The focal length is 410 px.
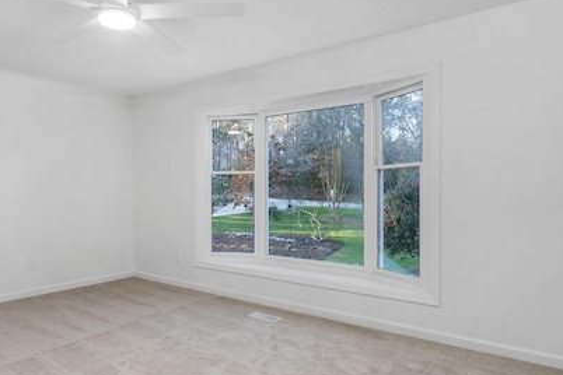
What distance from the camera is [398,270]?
3813 mm

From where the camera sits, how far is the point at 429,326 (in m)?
3.41

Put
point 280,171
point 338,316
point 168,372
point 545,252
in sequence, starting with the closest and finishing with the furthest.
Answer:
1. point 168,372
2. point 545,252
3. point 338,316
4. point 280,171

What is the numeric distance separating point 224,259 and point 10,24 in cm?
318

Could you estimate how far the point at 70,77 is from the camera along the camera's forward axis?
14.4 feet

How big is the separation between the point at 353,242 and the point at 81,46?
3124mm

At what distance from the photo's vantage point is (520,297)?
3.10 meters

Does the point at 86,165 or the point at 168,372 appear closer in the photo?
the point at 168,372

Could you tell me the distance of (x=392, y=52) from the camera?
358cm

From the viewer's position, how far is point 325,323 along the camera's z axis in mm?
3701

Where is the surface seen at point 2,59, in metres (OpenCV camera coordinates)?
(-2.72, -1.25, 3.67)

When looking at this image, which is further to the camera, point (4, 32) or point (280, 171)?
point (280, 171)

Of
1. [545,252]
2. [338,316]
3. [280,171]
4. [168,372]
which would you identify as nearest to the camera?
[168,372]

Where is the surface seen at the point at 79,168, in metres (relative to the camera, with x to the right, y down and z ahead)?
(-2.49, -0.23, 4.76)

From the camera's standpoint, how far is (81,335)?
124 inches

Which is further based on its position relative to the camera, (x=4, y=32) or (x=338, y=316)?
(x=338, y=316)

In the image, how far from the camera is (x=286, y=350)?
305 centimetres

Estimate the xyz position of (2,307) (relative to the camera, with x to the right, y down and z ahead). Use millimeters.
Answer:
(-2818, 1212, 3791)

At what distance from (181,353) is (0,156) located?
293 cm

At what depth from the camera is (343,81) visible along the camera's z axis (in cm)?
382

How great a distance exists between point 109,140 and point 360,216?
3261mm

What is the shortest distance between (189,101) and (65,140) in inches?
61.6

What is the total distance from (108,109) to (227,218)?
2115mm
